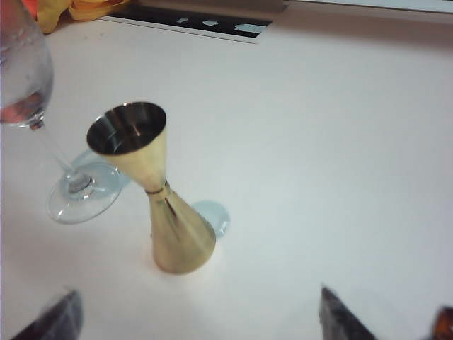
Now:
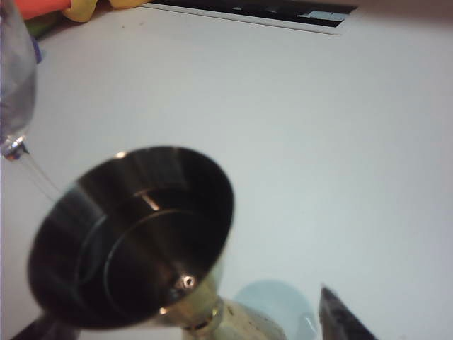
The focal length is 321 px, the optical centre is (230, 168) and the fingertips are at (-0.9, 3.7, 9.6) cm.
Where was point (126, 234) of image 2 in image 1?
[124, 140]
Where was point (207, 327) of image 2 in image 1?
[160, 195]
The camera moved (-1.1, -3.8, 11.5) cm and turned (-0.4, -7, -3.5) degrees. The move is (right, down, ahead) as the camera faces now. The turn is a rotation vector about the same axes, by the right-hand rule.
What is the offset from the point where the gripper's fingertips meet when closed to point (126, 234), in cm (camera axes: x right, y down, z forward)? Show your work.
In image 1: (124, 140)
Lens distortion: small
With the camera's turn undone = (124, 140) rotated by (0.4, 7, 3.5) degrees = (168, 134)
Shift in y = 134 − 234 = -100 px
Pixels from centre = 134 − 168 = -34 px
Depth = (focal length × move down − pixels from centre × move ahead) ÷ shift = (321 × (-3.8) − (-34) × 11.5) ÷ (-100) = (-1219.8 − (-391)) ÷ (-100) = -828.8 ÷ (-100) = 8.3 cm
Right of the camera = (x − centre x) × depth ÷ focal length = (126 − 230) × 8.3 ÷ 321 = -2.7 cm
Down from the camera = (y − centre y) × depth ÷ focal length = (234 − 168) × 8.3 ÷ 321 = 1.7 cm
From the fingertips = (right, down, depth) − fingertips = (-2.7, 1.7, 8.3) − (-0.9, 3.7, 9.6) = (-1.8, -2.0, -1.3) cm
Between the fingers? no
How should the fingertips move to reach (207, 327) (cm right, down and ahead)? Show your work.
In image 1: (160, 195)
Lens distortion: small
With the camera's turn undone = (160, 195) rotated by (0.4, 7, 3.5) degrees = (199, 189)
Shift in y = 189 − 327 = -138 px
Pixels from centre = 189 − 168 = 21 px
Depth = (focal length × move down − pixels from centre × move ahead) ÷ shift = (321 × (-3.8) − 21 × 11.5) ÷ (-138) = (-1219.8 − 241.5) ÷ (-138) = -1461.3 ÷ (-138) = 10.6 cm
Right of the camera = (x − centre x) × depth ÷ focal length = (207 − 230) × 10.6 ÷ 321 = -0.8 cm
Down from the camera = (y − centre y) × depth ÷ focal length = (327 − 168) × 10.6 ÷ 321 = 5.3 cm
From the fingertips = (right, down, depth) − fingertips = (-0.8, 5.3, 10.6) − (-0.9, 3.7, 9.6) = (0.1, 1.6, 1.0) cm
Between the fingers? maybe
